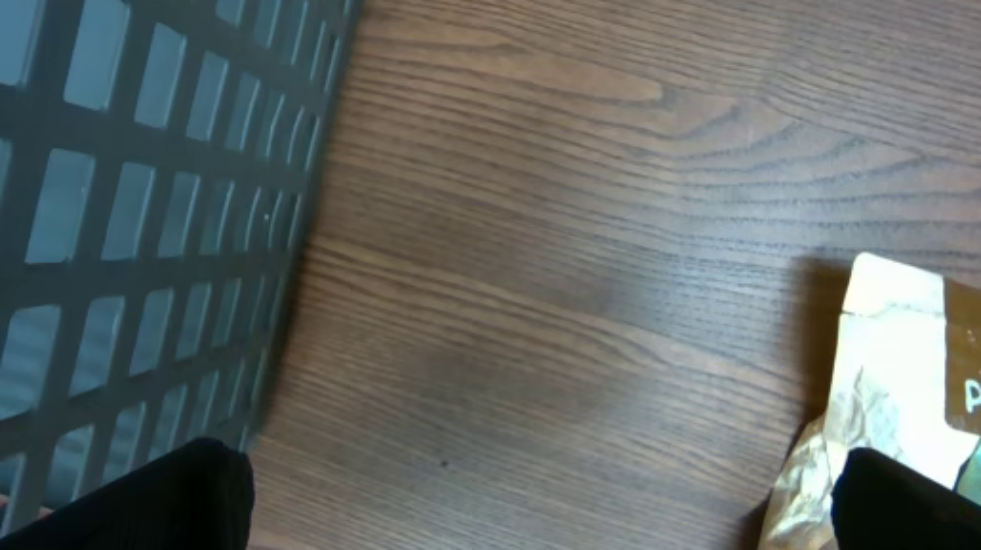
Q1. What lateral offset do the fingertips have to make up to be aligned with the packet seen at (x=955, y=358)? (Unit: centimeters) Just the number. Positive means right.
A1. +17.6

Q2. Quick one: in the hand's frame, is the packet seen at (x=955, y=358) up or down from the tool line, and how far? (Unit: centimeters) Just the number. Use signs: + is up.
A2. -7.9

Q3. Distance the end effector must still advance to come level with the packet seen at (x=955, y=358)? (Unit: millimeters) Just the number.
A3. 141

